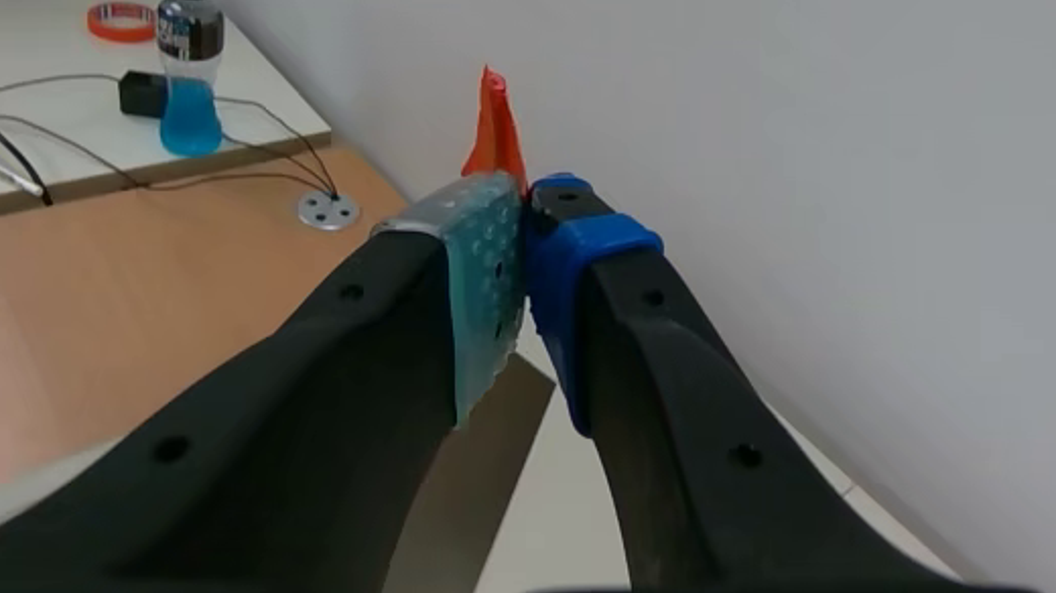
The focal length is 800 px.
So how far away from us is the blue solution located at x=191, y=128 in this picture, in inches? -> Around 37.7 in.
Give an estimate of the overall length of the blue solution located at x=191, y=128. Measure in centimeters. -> Around 9.2 cm.
